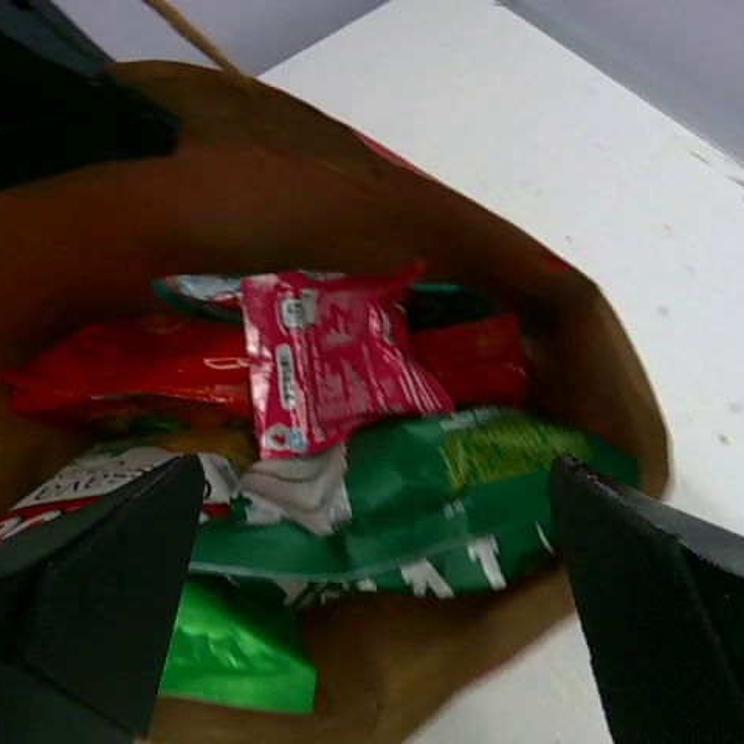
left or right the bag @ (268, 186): Left
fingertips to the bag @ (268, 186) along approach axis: 14 centimeters
